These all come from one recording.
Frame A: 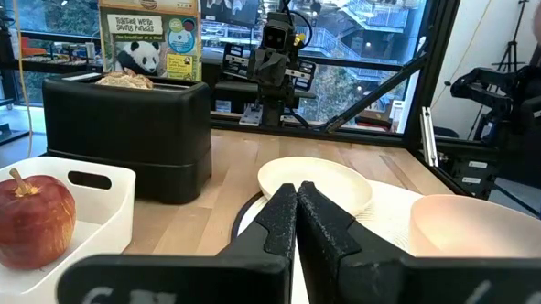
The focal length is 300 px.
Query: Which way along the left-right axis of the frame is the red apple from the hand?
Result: left
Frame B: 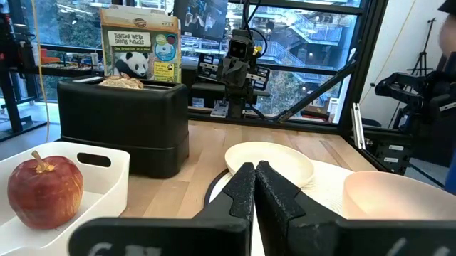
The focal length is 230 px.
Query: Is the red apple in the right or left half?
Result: left
